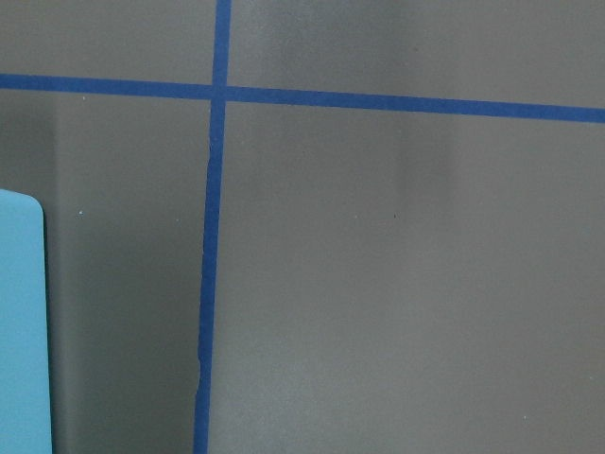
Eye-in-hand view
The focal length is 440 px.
The estimated depth of the spot at (77,398) from the camera is 29.9cm.
From the lens, the spot at (66,379) is about 29.9cm away.
From the lens, the spot at (98,340) is about 30.0cm away.
The spot at (412,290) has a depth from the camera of 31.0cm.
